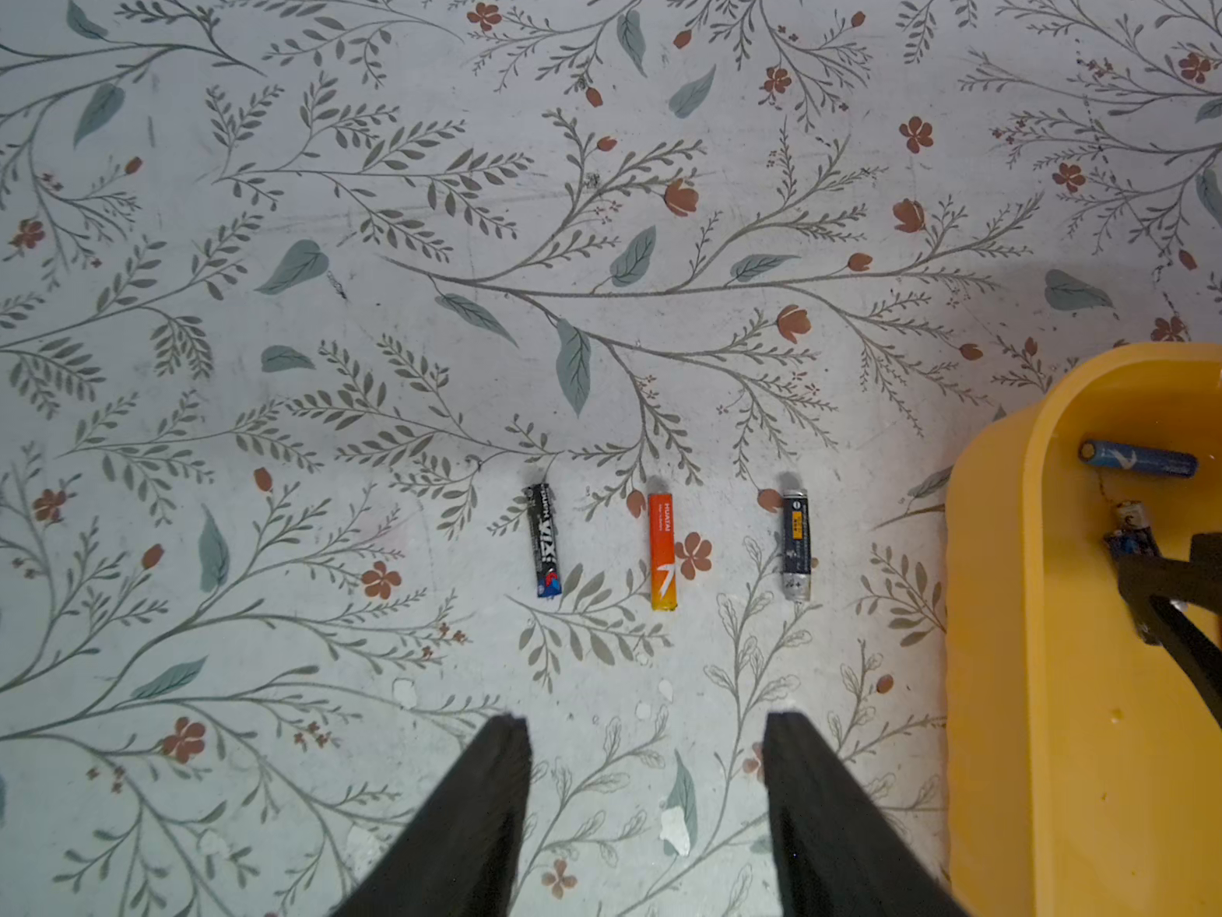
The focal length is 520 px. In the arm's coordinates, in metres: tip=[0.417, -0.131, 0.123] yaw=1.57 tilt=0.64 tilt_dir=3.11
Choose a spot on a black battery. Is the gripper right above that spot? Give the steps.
Black battery: at (542, 542)
Where the gripper would land: (654, 631)
Offset right in the picture ≈ -0.044 m
Offset up in the picture ≈ 0.033 m
Picture right, in the arm's axes = (cos(yaw), sin(yaw)) = (cos(1.57), sin(1.57)) = (0.001, 1.000)
Picture up, in the arm's axes = (-sin(yaw), cos(yaw)) = (-1.000, 0.001)
Move = offset right × picture right + offset up × picture up = -0.044 × (0.001, 1.000) + 0.033 × (-1.000, 0.001) = (-0.033, -0.044) m
Target = tip + move = (0.417, -0.131) + (-0.033, -0.044) = (0.384, -0.175) m
Distance to move = √((-0.033)² + (-0.044)²) = 0.055 m
Lined up (within 0.02 m)? 0.055 ≥ 0.02, so no
